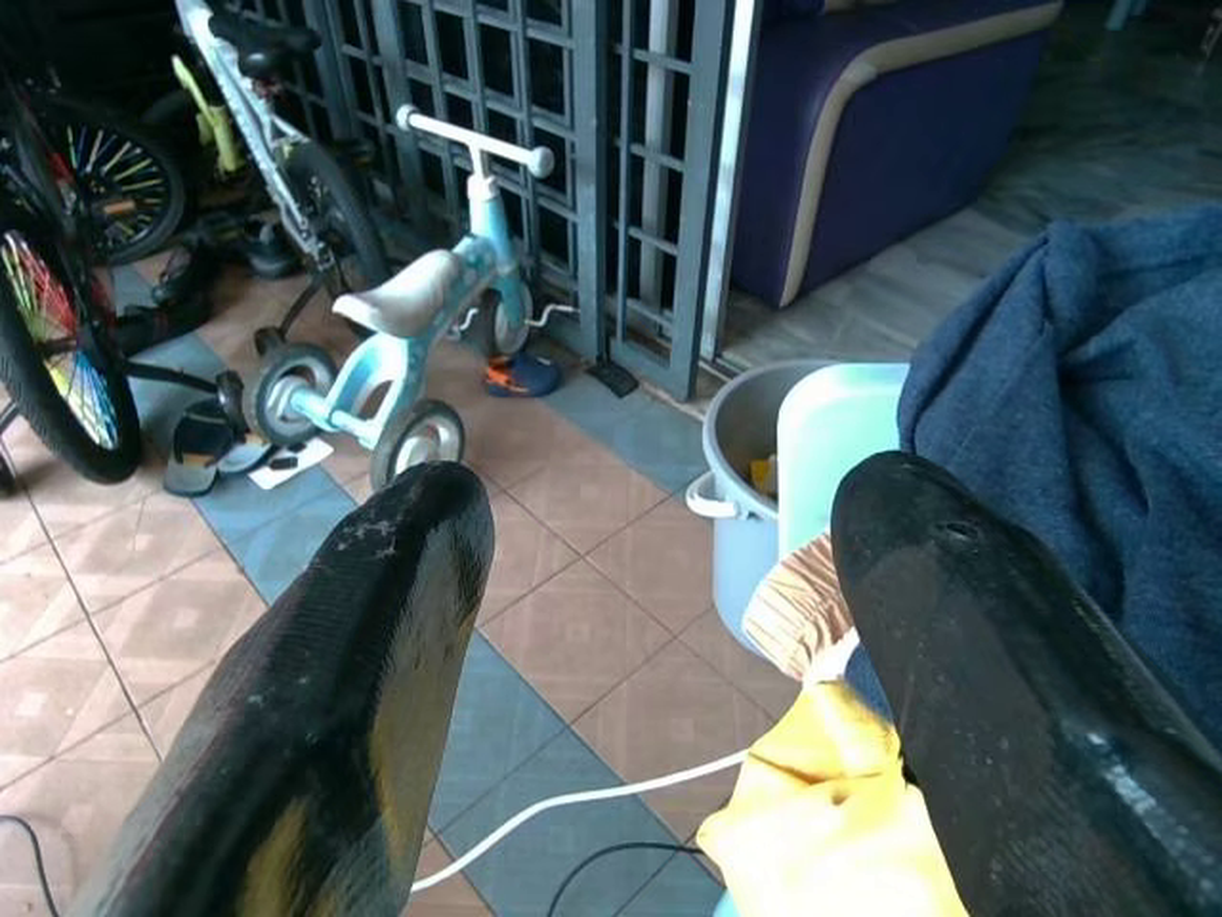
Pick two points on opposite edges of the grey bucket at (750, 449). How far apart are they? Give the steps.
Actual size ~ 30.0 cm
Edge pixels: (714, 595), (772, 365)
Size in the image = sqrt((772 - 714)**2 + (595 - 365)**2) = 237 px
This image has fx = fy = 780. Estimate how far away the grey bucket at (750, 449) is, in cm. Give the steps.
Distance from the camera = focal length * actual size / size in the image = 780 * 30.0 / 237 = 98.7 cm
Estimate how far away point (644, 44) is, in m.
1.074
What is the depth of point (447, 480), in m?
0.090
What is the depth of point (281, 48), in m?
1.220
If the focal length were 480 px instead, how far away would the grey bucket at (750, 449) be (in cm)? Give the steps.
Distance from the camera = focal length * actual size / size in the image = 480 * 30.0 / 237 = 60.8 cm
